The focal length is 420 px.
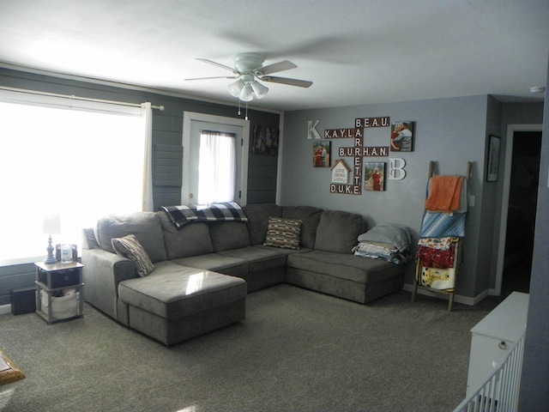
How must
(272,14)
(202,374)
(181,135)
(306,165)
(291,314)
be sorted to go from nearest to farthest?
(272,14) → (202,374) → (291,314) → (181,135) → (306,165)

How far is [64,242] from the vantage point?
14.1 feet

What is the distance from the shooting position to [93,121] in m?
4.47

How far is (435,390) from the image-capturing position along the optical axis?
2.88 meters

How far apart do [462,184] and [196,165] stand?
3178 mm

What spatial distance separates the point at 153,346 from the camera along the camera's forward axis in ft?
11.2

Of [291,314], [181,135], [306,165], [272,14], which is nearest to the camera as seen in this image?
[272,14]

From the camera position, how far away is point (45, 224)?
3.82 metres

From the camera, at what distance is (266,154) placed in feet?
20.6

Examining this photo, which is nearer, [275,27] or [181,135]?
[275,27]

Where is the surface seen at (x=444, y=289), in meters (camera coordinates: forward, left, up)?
(4.56, -1.84, -0.90)

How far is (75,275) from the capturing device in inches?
155

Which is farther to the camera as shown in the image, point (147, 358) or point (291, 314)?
point (291, 314)

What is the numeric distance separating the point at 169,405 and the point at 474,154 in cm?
397

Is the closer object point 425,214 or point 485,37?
point 485,37

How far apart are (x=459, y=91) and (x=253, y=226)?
296 cm

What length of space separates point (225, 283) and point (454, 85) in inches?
115

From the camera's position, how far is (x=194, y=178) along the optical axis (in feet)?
17.7

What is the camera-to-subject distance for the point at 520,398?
1.53m

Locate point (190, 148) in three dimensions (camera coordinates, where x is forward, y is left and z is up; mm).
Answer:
(5305, 1062, 717)

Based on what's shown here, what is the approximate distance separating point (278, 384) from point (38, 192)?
2979 millimetres

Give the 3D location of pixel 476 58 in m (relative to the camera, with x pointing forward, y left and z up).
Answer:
(3.14, -1.50, 1.09)

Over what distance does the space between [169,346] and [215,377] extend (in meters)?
0.63
